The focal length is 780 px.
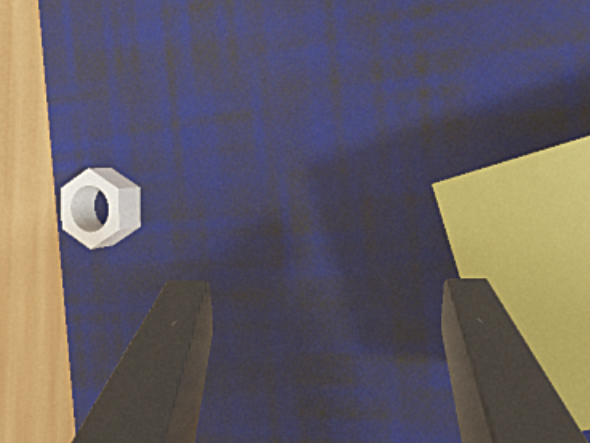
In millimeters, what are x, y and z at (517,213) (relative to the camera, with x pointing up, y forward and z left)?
(1, 109, -31)

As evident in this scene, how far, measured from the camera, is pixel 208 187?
0.176 metres

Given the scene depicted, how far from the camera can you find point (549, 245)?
0.108m

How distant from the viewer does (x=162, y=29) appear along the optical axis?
0.178 metres

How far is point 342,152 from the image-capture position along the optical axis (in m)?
0.162

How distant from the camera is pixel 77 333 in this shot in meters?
0.194

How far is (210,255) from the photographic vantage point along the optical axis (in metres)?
0.177

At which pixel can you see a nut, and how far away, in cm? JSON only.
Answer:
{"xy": [85, 213], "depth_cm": 18.6}

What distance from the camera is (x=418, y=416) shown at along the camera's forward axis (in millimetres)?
161

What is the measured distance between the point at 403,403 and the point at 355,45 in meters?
0.075

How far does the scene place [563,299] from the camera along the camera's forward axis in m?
0.108

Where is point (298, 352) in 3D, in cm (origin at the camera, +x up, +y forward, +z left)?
(-2.8, 17.0, -0.1)
